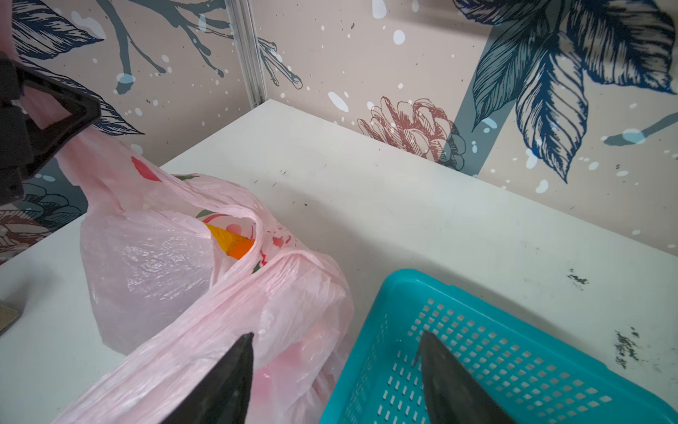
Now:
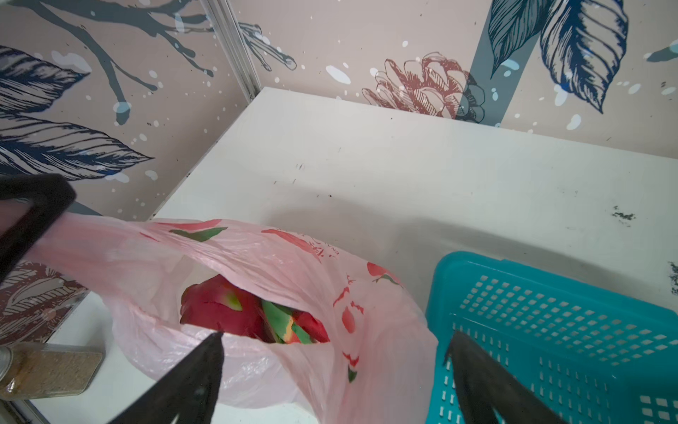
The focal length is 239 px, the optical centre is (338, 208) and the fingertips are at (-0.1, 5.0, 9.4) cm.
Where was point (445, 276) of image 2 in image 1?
[392, 289]
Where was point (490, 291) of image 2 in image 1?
[436, 318]
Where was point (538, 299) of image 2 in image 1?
[480, 333]
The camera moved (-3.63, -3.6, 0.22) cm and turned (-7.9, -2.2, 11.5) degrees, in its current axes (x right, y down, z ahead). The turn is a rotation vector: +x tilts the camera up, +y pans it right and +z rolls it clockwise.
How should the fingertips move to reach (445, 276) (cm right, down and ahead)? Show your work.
In image 1: (392, 289)
Lens distortion: small
Corrected for the turn = (392, 289) rotated by (7.9, 2.2, -11.5) degrees = (411, 242)
Disparity in x = 411 − 445 = -34 px
Pixels from centre = 411 − 338 = 73 px
Depth = (focal length × move right − pixels from centre × move ahead) ÷ disparity = (239 × (-3.63) − 73 × 0.22) ÷ (-34) = (-867.57 − 16.06) ÷ (-34) = -883.63 ÷ (-34) = 26.0 cm
Right of the camera ≈ 11.7 cm
Down from the camera ≈ 6.9 cm
Offset = (right, down, depth) − fingertips = (11.7, 6.9, 26.0) − (-0.1, 5.0, 9.4) = (11.8, 1.9, 16.6) cm
Between the fingers? no
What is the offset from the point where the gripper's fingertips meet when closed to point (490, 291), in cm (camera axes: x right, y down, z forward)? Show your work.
In image 1: (436, 318)
Lens distortion: small
Corrected for the turn = (436, 318) rotated by (7.9, 2.2, -11.5) degrees = (458, 260)
Disparity in x = 458 − 490 = -32 px
Pixels from centre = 458 − 338 = 120 px
Depth = (focal length × move right − pixels from centre × move ahead) ÷ disparity = (239 × (-3.63) − 120 × 0.22) ÷ (-32) = (-867.57 − 26.4) ÷ (-32) = -893.97 ÷ (-32) = 27.9 cm
Right of the camera ≈ 17.9 cm
Down from the camera ≈ 9.2 cm
Offset = (right, down, depth) − fingertips = (17.9, 9.2, 27.9) − (-0.1, 5.0, 9.4) = (18.0, 4.2, 18.5) cm
Between the fingers? no
